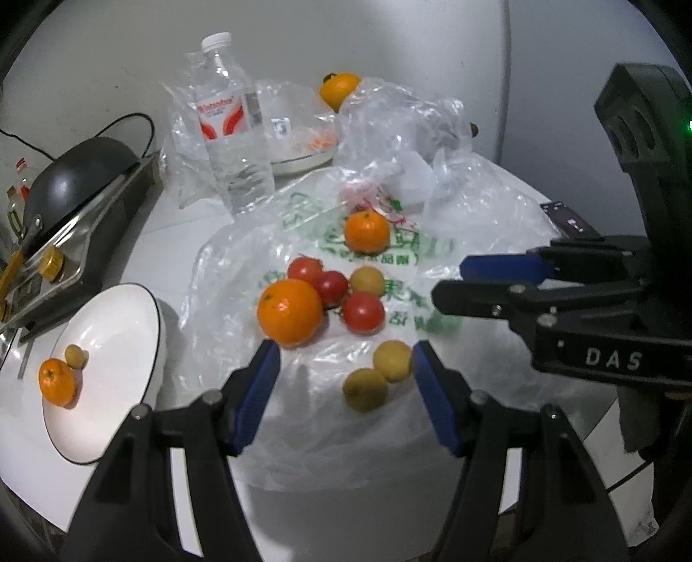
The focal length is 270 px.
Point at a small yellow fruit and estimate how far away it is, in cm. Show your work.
Pixel: (366, 279)
Edges: (350, 277), (384, 283)
Size in pixels = sqrt((384 - 350)^2 + (283 - 277)^2) = 35 px
True size ≈ 2.5 cm
Depth = focal length * true size / size in pixels = 270 * 2.5 / 35 = 19.3 cm
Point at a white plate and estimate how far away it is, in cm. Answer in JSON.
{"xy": [119, 328], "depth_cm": 18.5}
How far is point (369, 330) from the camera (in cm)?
16.9
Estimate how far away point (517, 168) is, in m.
0.485
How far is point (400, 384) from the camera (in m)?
0.152
